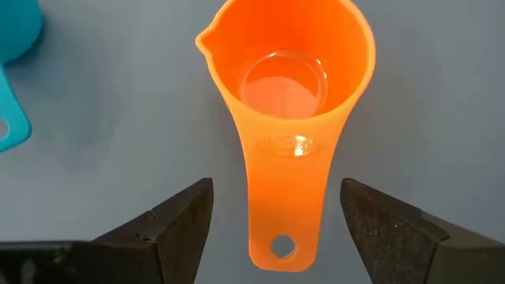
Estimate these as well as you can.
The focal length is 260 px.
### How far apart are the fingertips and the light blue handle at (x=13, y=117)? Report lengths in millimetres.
144

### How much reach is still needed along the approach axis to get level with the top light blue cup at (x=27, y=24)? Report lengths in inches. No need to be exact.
3

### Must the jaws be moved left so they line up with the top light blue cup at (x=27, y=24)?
yep

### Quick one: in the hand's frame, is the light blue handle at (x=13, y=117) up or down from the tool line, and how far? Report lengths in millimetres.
up by 24

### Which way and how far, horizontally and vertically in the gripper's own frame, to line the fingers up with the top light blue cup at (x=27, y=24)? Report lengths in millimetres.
left by 156, up by 72

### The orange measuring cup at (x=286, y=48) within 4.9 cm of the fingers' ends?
nope

